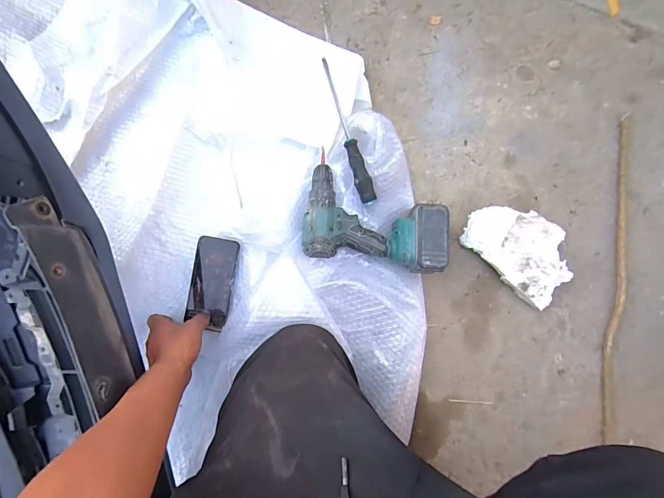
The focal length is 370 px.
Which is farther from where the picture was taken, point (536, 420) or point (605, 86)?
point (605, 86)

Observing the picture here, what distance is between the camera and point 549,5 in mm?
777

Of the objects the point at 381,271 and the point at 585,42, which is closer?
the point at 381,271

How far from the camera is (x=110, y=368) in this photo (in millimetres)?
436

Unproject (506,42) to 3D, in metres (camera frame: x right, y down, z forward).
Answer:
(0.334, -0.399, 0.759)

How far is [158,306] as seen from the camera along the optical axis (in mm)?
647

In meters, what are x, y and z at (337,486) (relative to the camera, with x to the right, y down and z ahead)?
(0.004, 0.256, 0.405)

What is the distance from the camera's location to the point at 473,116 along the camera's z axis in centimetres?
74.2

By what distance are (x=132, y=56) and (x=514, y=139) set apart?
2.384ft

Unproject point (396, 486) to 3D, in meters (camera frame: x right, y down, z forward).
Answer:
(0.065, 0.248, 0.397)

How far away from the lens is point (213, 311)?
63.9 centimetres

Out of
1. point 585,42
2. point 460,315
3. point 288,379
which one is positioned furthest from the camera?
point 585,42

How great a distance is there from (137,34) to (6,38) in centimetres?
25.9

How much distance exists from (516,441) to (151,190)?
0.783 m

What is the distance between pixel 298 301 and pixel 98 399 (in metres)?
0.300

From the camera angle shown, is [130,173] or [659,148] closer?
[130,173]

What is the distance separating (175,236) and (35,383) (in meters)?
0.329

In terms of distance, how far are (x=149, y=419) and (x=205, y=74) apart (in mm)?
586

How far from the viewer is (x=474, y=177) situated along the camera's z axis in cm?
72.6

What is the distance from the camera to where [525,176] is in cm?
73.1

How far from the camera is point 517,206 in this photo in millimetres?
742

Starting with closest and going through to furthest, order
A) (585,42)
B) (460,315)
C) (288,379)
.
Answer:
(288,379)
(460,315)
(585,42)

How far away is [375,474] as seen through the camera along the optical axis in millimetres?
409
